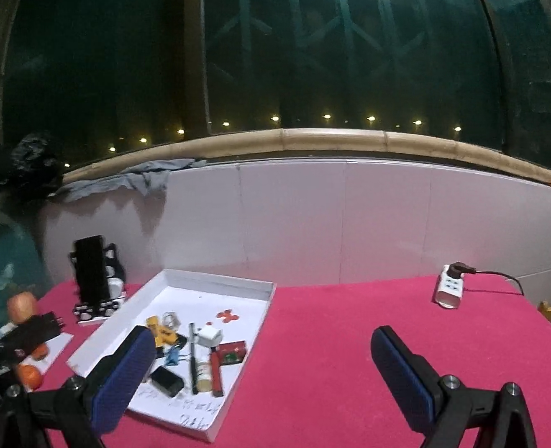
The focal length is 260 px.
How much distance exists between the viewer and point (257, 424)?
233mm

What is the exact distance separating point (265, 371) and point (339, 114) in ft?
1.907

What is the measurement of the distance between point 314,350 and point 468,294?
0.366 m

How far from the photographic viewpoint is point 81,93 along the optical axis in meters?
0.494

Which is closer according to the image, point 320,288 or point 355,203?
point 355,203

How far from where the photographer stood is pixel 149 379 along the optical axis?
284 millimetres

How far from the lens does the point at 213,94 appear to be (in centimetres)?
56.9

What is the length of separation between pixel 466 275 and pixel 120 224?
0.802 metres

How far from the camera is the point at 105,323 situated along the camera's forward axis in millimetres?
338

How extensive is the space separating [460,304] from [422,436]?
307mm

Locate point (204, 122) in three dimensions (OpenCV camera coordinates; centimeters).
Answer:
(-15.2, -22.6, 52.2)

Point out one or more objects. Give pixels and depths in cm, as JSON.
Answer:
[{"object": "white power strip", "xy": [449, 290], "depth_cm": 40.3}, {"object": "black box", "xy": [167, 381], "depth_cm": 26.9}, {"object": "red box", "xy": [231, 353], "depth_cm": 31.8}, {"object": "black pen", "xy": [193, 358], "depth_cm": 32.5}, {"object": "shallow white tray", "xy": [257, 316], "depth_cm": 42.8}, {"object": "white cube", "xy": [210, 336], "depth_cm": 34.7}]

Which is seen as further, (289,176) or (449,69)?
(449,69)

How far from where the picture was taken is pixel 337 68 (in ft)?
1.852

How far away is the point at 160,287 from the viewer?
0.497 metres

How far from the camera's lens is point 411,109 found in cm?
58.9

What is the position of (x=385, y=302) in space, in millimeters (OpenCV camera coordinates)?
(211, 144, 441)

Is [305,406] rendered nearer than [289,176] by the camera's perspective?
Yes
